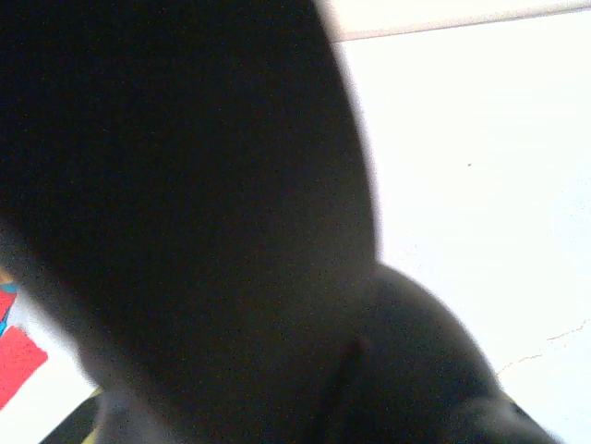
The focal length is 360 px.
> Could you tell me how far apart the point at (555, 309) and the point at (391, 225) really are?
Approx. 130 mm
> Could you tell me how far apart the point at (507, 221) and the point at (22, 359) really are?
Approx. 418 mm
> Could you tell me how far apart the point at (530, 43) and the point at (64, 368) really are?
Approx. 569 mm
> Is the distance from the camera to the point at (507, 221) greater than the distance to the point at (555, 309)? Yes or no?
Yes
> I wonder if the point at (64, 368) is further away from the camera than the point at (528, 317). Yes or no?
Yes
